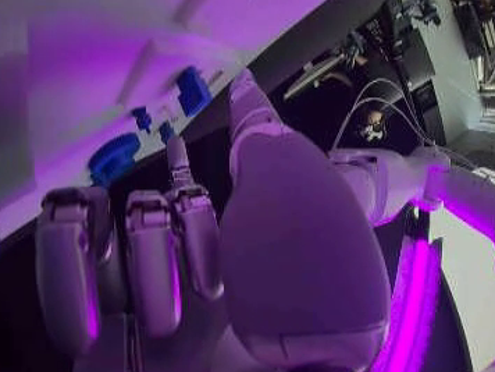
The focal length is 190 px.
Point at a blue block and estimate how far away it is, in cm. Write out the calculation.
Location: (193, 92)
Endpoints: (180, 96), (206, 83)
Apparent span = sqrt((206 - 180)^2 + (96 - 83)^2) = 29 px
Actual span ≈ 2.2 cm
Depth = focal length * actual span / apparent span = 190 * 2.2 / 29 = 14.4 cm
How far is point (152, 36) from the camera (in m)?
0.09
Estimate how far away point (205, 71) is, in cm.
15.7
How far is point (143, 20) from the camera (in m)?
0.07
